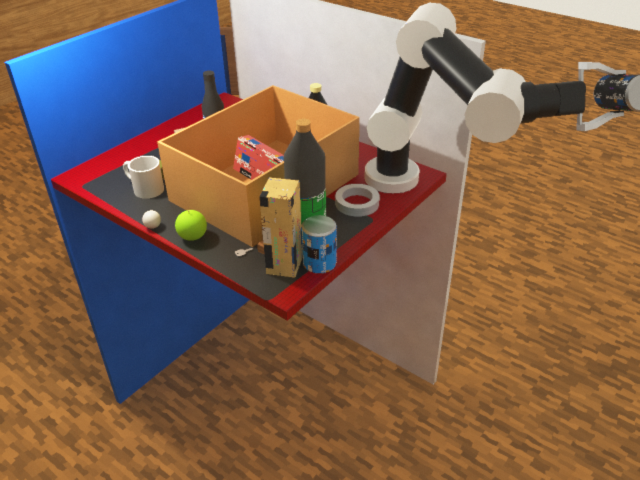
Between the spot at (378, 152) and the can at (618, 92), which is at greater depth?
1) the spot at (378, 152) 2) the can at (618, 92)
1) the spot at (378, 152)
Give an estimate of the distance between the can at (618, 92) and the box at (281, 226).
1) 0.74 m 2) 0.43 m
1) 0.74 m
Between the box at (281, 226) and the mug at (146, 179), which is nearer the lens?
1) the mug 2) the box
2) the box
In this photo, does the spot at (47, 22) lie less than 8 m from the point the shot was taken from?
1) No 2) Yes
2) Yes
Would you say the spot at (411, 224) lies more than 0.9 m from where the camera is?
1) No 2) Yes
2) Yes
